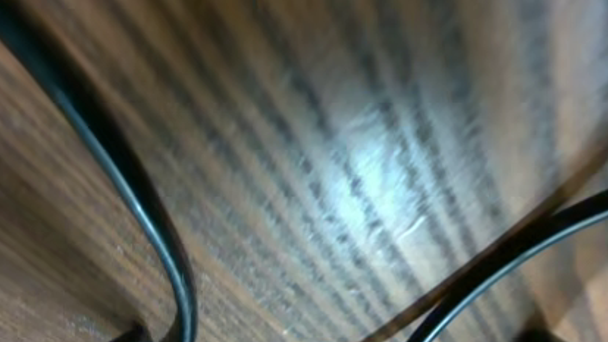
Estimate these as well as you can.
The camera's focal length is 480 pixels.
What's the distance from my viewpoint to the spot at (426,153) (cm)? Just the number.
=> 6.0
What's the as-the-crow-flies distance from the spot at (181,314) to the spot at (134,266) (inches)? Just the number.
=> 0.5
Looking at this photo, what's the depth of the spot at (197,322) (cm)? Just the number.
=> 9.3
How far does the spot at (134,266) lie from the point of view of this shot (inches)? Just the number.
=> 3.2
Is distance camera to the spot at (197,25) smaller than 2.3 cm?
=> No
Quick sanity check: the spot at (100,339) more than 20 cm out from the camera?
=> No
